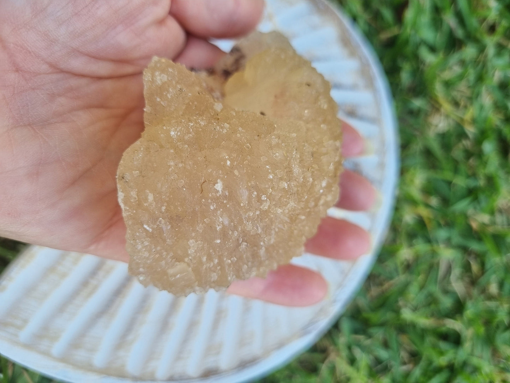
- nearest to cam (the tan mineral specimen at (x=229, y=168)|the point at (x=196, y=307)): the tan mineral specimen at (x=229, y=168)
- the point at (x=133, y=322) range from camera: 321 mm
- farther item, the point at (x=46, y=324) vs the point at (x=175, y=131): the point at (x=46, y=324)
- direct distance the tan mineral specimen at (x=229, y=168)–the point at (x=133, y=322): 104 mm
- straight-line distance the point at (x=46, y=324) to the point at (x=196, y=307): 67 mm
